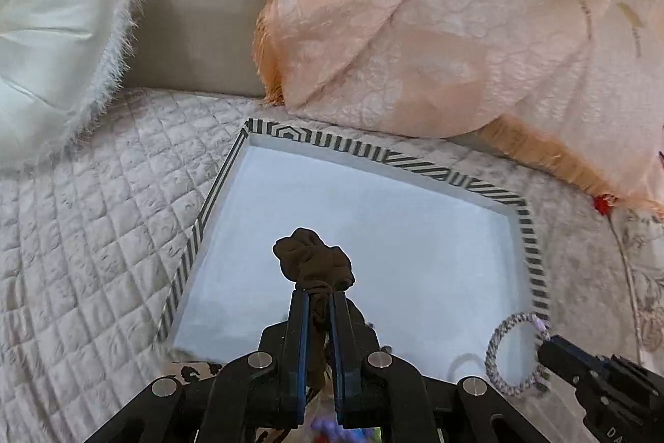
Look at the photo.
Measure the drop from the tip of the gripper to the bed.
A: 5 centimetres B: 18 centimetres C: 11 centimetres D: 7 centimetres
C
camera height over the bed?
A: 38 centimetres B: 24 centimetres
B
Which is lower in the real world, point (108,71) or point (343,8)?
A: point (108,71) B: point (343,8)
A
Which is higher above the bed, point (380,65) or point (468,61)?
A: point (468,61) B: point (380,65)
A
